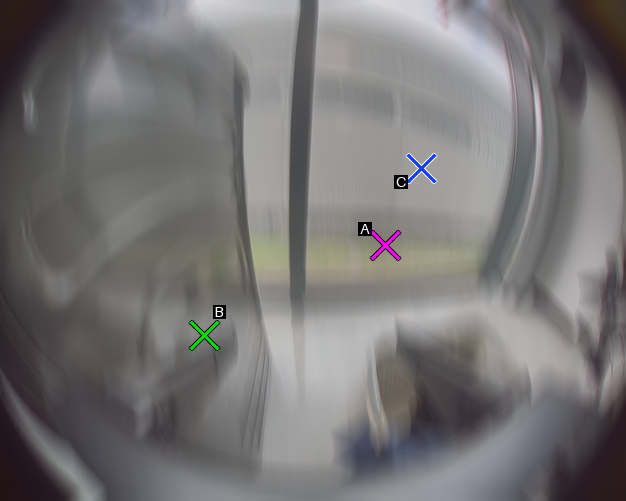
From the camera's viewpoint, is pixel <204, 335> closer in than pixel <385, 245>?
Yes.
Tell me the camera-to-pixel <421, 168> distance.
0.694m.
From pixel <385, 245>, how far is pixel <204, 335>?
0.895m.
